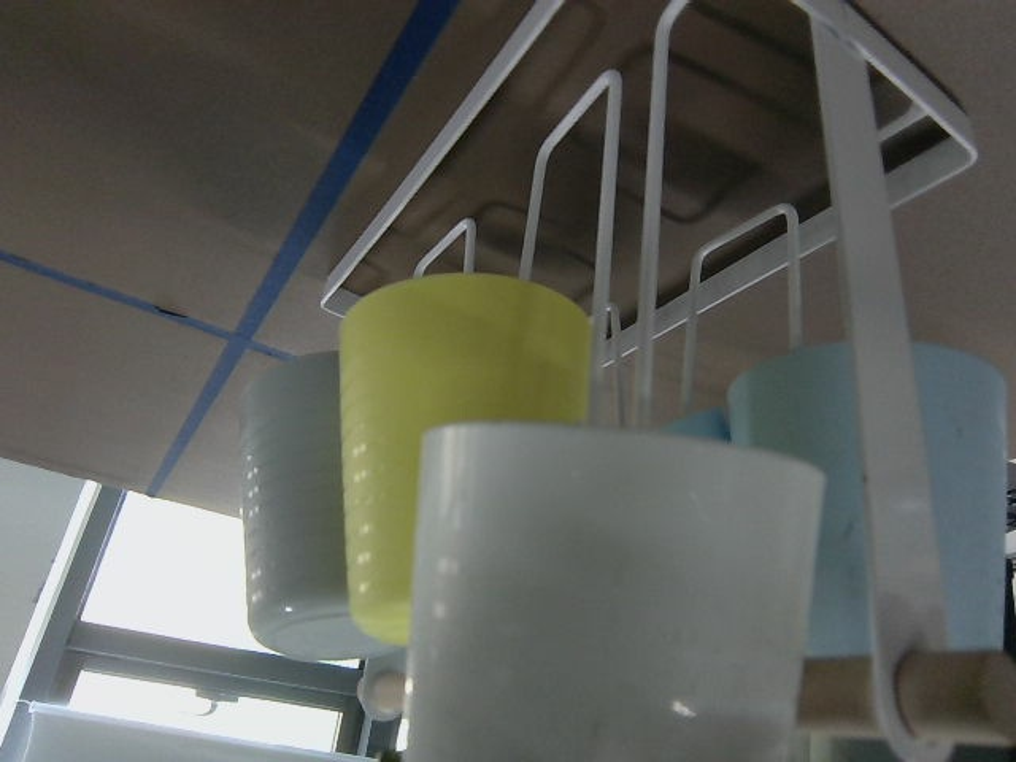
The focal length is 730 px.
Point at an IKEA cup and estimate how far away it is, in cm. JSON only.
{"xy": [621, 604], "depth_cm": 10.0}
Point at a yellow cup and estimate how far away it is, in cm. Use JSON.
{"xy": [457, 357], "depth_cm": 17.5}
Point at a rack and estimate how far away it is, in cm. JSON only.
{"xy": [865, 238], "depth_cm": 16.0}
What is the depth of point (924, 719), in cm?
11.3
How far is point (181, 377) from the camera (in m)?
0.459
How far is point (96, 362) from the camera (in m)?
0.455
